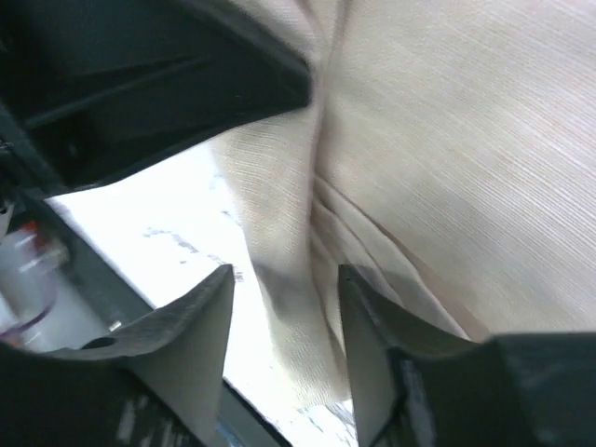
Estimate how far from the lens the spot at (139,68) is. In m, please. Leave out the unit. 0.097
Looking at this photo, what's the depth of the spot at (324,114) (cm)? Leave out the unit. 13.5
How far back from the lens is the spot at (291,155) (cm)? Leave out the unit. 13.9
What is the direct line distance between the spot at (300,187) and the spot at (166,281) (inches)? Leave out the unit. 6.9
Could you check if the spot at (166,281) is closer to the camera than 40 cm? Yes.
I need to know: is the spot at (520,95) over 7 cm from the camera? Yes.
